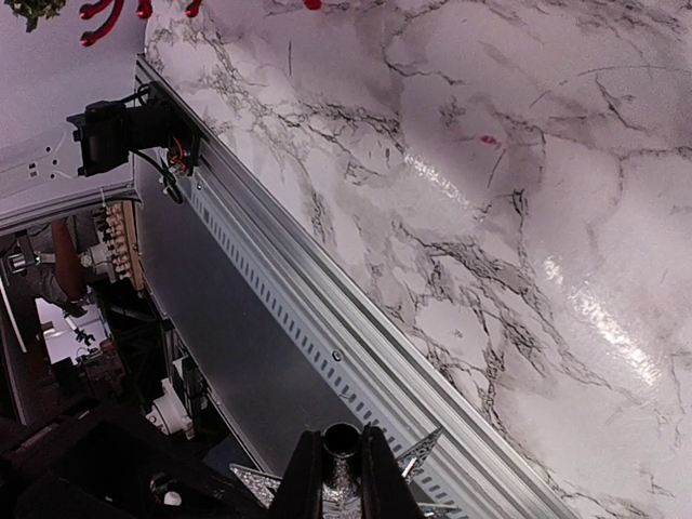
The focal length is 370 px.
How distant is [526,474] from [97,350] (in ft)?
12.30

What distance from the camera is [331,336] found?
1.071 ft

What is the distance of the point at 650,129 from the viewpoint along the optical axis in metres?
0.12

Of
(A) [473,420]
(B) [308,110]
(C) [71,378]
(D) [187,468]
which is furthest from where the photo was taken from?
(C) [71,378]

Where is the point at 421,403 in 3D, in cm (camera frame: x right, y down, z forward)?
(6.5, 11.4, 27.0)

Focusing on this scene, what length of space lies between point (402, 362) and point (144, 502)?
20.2 centimetres

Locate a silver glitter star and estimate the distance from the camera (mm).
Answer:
[342,463], 82 mm

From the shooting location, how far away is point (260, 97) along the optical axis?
1.017 ft

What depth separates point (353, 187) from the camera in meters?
0.26

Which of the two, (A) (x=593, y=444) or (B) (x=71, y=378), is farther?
(B) (x=71, y=378)

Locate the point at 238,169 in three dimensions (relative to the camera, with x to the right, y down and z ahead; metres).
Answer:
(-0.102, -0.090, 0.371)

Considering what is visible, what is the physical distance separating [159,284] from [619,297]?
811 mm

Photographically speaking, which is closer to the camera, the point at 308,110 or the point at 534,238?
the point at 534,238

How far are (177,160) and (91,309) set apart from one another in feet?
12.28

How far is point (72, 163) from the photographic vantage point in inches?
14.49

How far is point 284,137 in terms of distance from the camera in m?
0.30

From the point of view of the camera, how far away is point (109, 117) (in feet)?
1.25

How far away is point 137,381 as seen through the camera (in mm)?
2817
